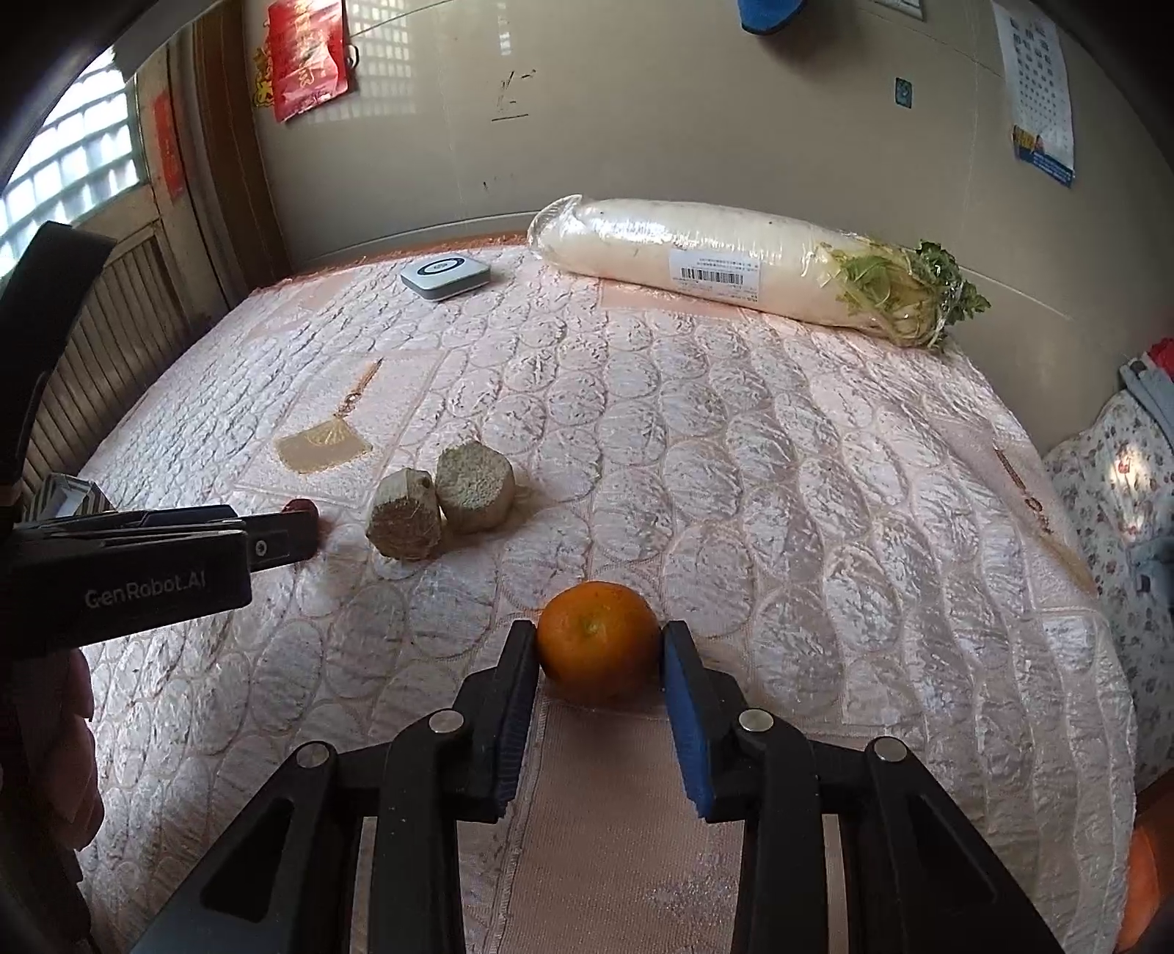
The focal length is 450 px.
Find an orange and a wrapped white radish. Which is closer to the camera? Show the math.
Orange: at (599, 637), depth ≈ 10.8 cm
Wrapped white radish: at (742, 268), depth ≈ 23.7 cm
Depths: 10.8 < 23.7
Closer to the camera: orange
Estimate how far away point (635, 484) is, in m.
0.17
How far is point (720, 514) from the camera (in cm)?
16.2
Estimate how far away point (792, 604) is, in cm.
13.5
